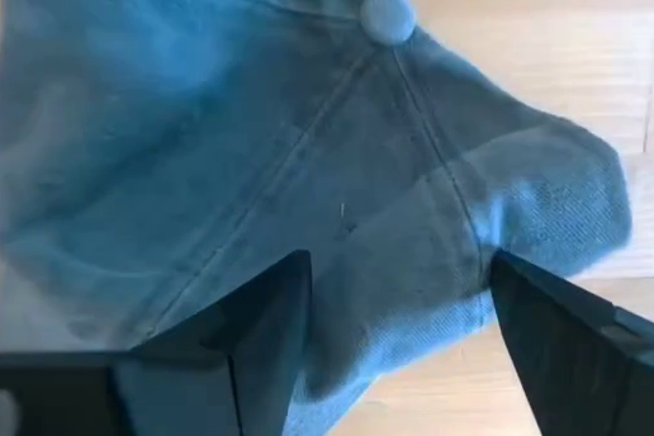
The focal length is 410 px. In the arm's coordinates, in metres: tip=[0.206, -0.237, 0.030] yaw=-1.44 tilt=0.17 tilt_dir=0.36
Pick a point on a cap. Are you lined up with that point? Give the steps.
Cap: pixel (237, 121)
Going straight down, the gripper lands at: (407, 274)
Offset right in the picture ≈ -0.055 m
Offset up in the picture ≈ 0.041 m
Picture right, in the arm's axes = (cos(yaw), sin(yaw)) = (cos(-1.44), sin(-1.44)) = (0.130, -0.991)
Picture up, in the arm's axes = (-sin(yaw), cos(yaw)) = (0.991, 0.130)
Move = offset right × picture right + offset up × picture up = -0.055 × (0.130, -0.991) + 0.041 × (0.991, 0.130) = (0.033, 0.060) m
Goal = tip + move = (0.206, -0.237) + (0.033, 0.060) = (0.239, -0.177) m
Length of the move = √(0.033² + 0.060²) = 0.068 m
Lined up (within 0.02 m)? 0.068 ≥ 0.02, so no
